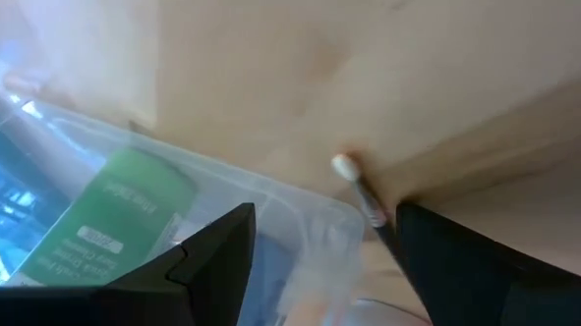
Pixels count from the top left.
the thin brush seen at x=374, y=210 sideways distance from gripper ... 1.5cm right
